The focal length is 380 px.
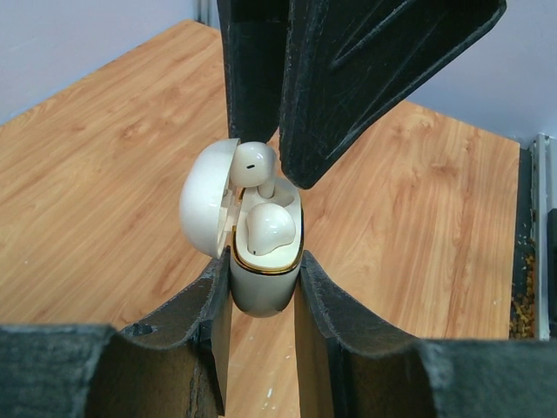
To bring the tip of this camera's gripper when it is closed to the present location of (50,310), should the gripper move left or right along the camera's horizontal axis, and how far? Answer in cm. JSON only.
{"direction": "left", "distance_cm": 22.1}

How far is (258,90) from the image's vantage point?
0.472ft

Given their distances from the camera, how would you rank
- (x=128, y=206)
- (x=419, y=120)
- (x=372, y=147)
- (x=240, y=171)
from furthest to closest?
(x=419, y=120) > (x=372, y=147) > (x=128, y=206) > (x=240, y=171)

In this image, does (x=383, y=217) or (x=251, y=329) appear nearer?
(x=251, y=329)

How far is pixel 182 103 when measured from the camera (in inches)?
23.94

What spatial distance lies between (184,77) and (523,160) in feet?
2.017

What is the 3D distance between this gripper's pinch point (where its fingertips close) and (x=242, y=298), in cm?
3.4

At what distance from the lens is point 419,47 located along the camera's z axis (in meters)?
0.115

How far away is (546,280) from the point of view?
0.482 metres

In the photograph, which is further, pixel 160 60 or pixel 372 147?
pixel 160 60

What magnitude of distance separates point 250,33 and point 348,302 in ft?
0.324

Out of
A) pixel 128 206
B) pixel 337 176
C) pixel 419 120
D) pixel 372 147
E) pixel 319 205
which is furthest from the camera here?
pixel 419 120

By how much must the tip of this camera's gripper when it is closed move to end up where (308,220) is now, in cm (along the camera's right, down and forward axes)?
(4.3, -0.4, 33.8)

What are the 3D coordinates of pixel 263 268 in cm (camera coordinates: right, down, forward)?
(-0.4, 1.7, 10.6)

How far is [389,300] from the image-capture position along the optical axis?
42.9cm

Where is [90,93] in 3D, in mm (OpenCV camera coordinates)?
(-300, -184, 591)

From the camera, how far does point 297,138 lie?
0.109 meters

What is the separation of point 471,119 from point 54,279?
2.464ft

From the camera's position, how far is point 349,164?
1.873ft

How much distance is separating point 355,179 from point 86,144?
38.4 cm

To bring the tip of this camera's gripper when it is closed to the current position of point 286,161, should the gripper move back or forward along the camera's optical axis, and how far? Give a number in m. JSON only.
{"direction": "back", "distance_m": 0.036}

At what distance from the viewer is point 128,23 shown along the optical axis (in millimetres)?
661

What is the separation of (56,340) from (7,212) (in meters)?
0.493

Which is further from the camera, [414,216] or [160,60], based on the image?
[160,60]

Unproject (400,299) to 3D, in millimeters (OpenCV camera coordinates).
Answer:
(140, 103, 432)

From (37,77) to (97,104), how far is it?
88 mm

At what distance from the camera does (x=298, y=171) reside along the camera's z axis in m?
0.113
